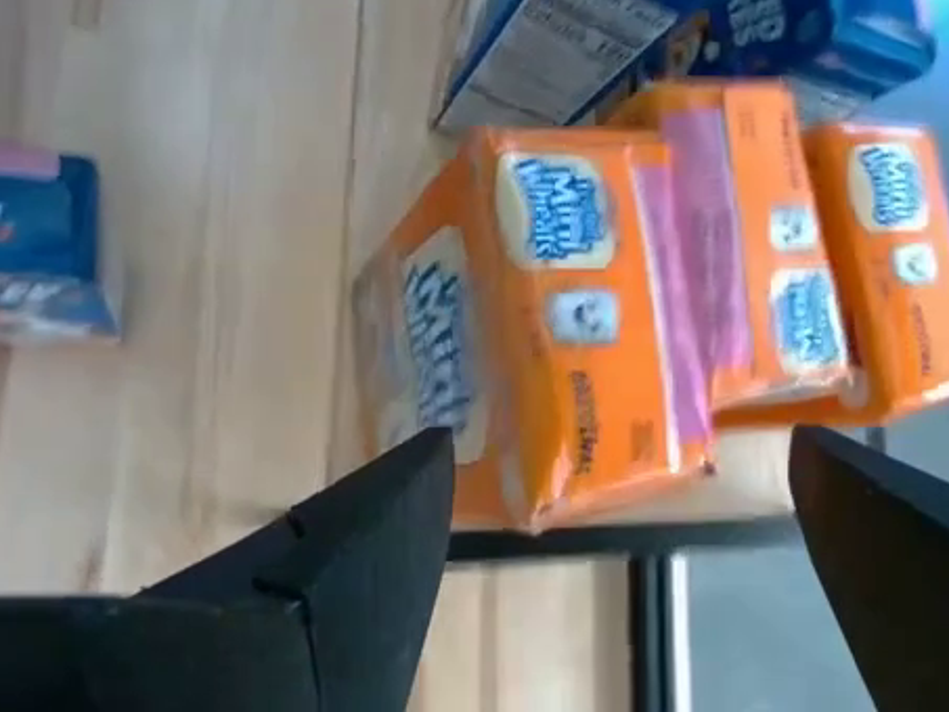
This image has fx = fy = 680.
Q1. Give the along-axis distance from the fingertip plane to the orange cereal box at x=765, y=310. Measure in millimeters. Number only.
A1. 38

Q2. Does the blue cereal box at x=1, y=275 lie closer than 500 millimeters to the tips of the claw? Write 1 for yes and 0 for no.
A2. 1

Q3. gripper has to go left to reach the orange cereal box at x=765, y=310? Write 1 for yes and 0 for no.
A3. 0

